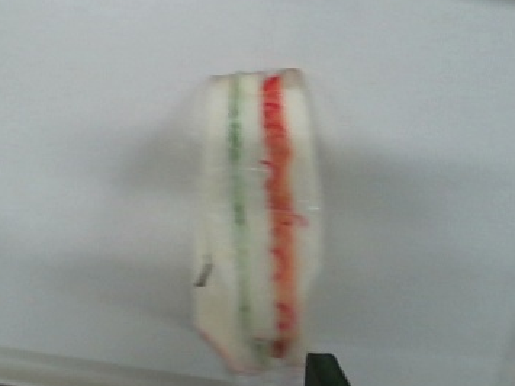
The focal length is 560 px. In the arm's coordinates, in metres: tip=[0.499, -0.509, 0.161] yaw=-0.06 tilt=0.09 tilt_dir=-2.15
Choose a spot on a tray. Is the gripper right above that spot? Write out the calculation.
Tray: at (36, 115)
Where the gripper would land: (174, 206)
Gap right in the picture ≈ -0.074 m
Gap up in the picture ≈ 0.052 m
Picture right, in the arm's axes = (cos(yaw), sin(yaw)) = (cos(-0.06), sin(-0.06)) = (0.998, -0.060)
Picture up, in the arm's axes = (-sin(yaw), cos(yaw)) = (0.060, 0.998)
Move = gap right × picture right + gap up × picture up = -0.074 × (0.998, -0.060) + 0.052 × (0.060, 0.998) = (-0.071, 0.056) m
Target = tip + move = (0.499, -0.509) + (-0.071, 0.056) = (0.428, -0.453) m
Distance to move = √((-0.071)² + 0.056²) = 0.090 m
Lined up (within 0.02 m)? 0.090 ≥ 0.02, so no
